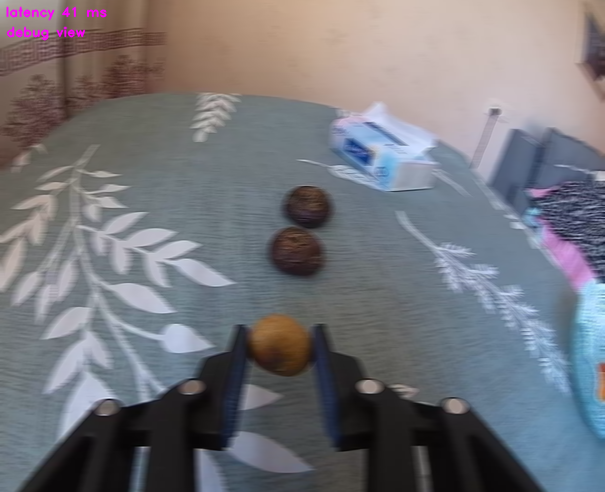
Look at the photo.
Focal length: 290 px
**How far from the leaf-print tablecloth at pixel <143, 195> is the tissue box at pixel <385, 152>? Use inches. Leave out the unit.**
10.2

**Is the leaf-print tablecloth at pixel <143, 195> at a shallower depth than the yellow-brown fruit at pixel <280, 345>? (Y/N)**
N

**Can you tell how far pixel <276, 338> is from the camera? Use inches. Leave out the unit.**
4.2

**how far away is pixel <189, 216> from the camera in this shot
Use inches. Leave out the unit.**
8.5

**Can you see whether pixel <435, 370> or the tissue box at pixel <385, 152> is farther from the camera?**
tissue box at pixel <385, 152>

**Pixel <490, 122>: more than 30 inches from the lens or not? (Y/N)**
Y

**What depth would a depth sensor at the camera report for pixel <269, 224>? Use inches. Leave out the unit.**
9.2

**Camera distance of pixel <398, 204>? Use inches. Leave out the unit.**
11.9

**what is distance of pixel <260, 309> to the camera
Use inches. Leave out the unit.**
6.7

